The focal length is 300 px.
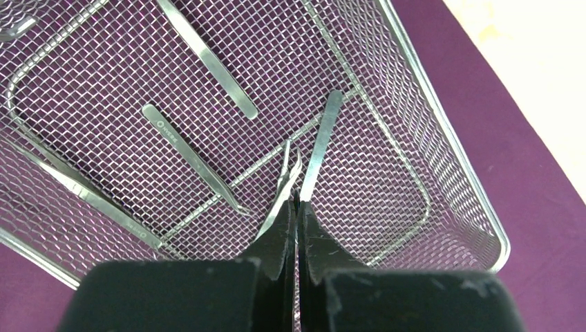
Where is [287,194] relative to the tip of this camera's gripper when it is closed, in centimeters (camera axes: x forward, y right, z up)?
(9.8, -0.8, -0.4)

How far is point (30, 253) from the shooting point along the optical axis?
0.171 m

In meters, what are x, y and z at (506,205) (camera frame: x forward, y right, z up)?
(0.311, 0.219, -0.042)

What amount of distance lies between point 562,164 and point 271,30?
1.056ft

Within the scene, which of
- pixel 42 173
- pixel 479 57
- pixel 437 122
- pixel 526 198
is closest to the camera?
pixel 437 122

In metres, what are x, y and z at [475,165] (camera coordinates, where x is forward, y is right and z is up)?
(0.285, 0.171, 0.000)

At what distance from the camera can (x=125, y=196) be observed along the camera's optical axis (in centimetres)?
23.6

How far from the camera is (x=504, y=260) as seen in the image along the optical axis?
0.236 m

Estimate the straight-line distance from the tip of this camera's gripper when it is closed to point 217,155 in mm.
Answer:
113

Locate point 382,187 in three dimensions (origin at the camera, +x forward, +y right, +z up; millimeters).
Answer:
(272, 77, -19)

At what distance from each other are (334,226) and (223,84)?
159 mm

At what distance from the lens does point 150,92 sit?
0.701 feet

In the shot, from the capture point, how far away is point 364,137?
9.92 inches

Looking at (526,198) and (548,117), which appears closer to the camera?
(548,117)

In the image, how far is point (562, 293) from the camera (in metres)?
0.381

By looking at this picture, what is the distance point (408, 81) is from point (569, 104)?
8.18 inches

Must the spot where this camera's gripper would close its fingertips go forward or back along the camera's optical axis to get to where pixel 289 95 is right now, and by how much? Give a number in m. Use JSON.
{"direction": "forward", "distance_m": 0.082}

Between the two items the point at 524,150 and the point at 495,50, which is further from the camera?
the point at 524,150

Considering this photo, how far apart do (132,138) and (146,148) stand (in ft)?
0.040

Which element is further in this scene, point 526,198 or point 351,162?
point 526,198

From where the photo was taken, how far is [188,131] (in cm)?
22.9

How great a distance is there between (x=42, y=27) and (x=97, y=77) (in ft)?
0.128

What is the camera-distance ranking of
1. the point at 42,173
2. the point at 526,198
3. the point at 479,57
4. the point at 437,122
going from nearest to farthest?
the point at 437,122, the point at 42,173, the point at 479,57, the point at 526,198

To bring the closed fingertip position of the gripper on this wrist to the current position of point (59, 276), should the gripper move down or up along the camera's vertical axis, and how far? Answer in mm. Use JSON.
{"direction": "down", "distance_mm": 47}

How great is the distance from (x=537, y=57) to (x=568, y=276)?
0.948ft

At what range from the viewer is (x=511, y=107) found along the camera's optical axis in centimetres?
27.1

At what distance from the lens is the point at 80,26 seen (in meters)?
0.191
